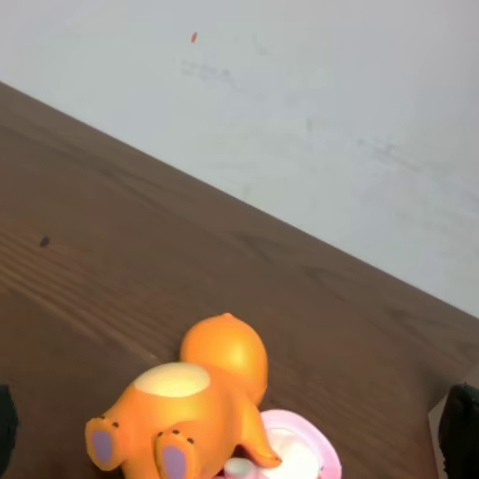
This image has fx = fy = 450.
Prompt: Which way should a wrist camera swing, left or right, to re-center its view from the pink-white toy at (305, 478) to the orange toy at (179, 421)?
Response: Left.

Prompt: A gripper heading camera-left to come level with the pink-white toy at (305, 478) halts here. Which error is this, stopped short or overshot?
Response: Overshot.

